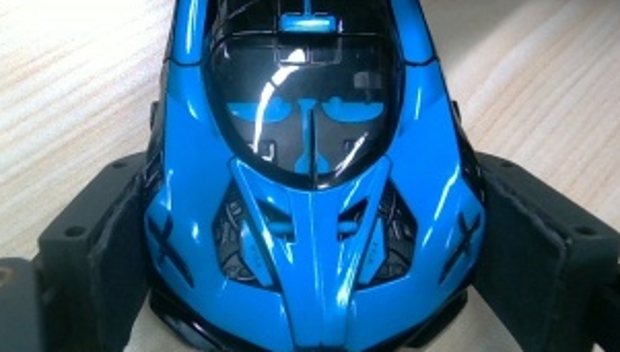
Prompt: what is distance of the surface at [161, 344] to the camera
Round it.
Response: about 9 centimetres

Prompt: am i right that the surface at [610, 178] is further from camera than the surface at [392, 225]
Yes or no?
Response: yes

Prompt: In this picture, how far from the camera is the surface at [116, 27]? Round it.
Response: about 13 centimetres

